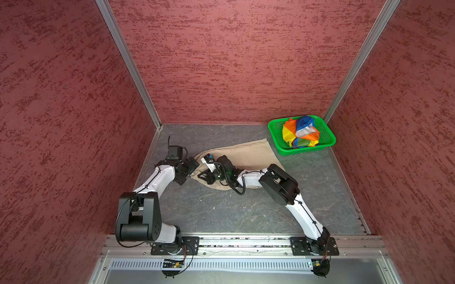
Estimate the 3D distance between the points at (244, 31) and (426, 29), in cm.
66.8
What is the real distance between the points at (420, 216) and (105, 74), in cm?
136.9
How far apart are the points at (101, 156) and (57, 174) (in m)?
0.186
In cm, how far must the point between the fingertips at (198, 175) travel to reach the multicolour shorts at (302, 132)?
64.9
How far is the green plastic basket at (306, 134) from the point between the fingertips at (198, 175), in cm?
65.0
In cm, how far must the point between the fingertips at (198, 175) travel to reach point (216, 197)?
15.6
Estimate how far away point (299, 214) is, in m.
0.625
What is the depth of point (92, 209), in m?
0.686
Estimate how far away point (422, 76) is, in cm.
61.7
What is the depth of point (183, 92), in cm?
106.3
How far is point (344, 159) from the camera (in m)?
1.044
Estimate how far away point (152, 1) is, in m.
0.721
